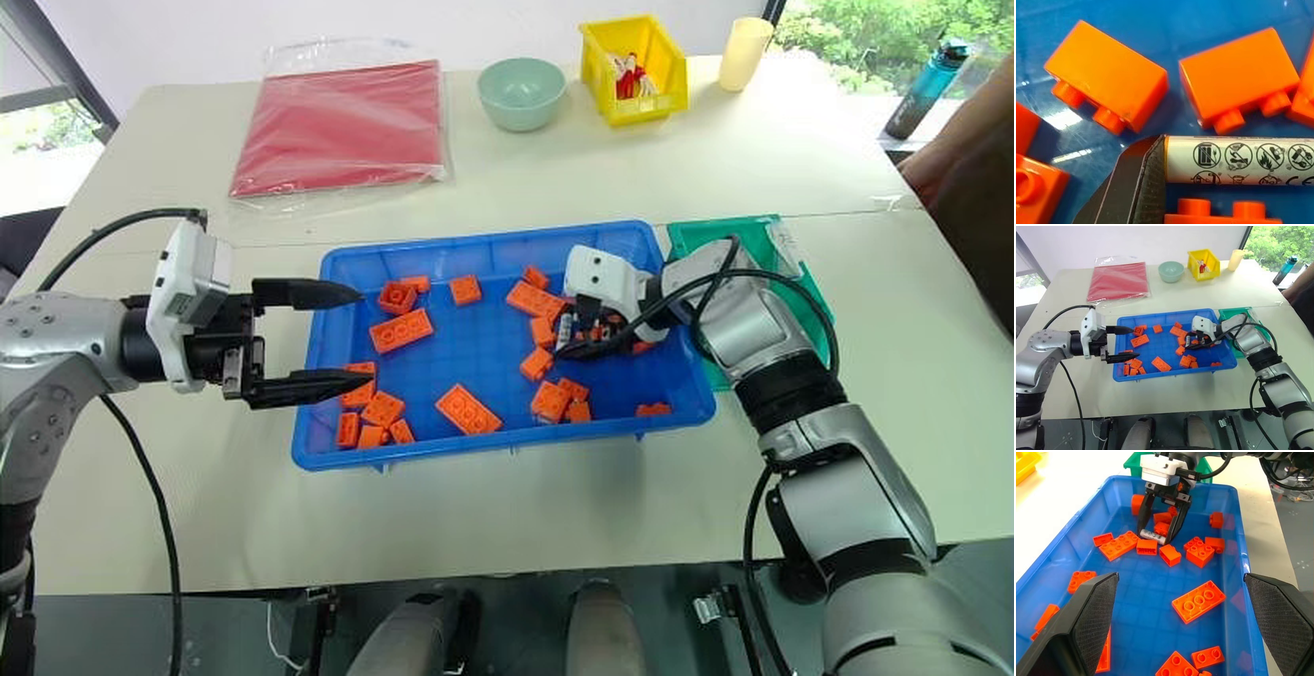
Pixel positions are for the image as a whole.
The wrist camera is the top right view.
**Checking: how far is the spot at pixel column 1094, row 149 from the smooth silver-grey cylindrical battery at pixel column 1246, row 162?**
2 inches.

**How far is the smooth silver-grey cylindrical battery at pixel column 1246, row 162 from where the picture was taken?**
4 inches.

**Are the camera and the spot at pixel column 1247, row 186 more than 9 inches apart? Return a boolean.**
False

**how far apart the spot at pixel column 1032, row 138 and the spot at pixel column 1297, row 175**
3 inches.

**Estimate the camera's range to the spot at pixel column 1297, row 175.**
4 inches.

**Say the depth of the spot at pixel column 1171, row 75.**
5 inches.

